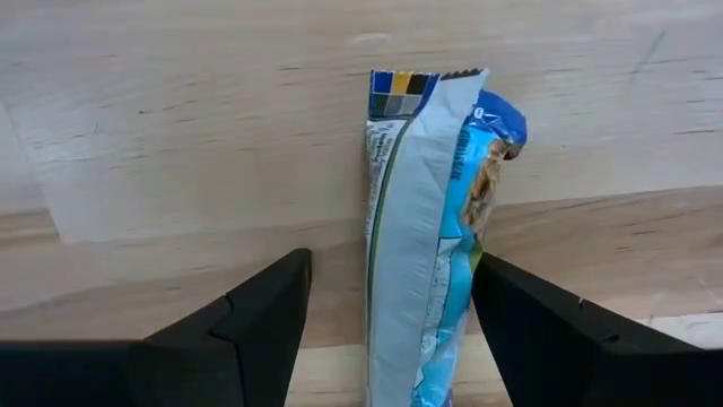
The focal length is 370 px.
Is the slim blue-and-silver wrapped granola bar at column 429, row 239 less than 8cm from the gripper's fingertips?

yes

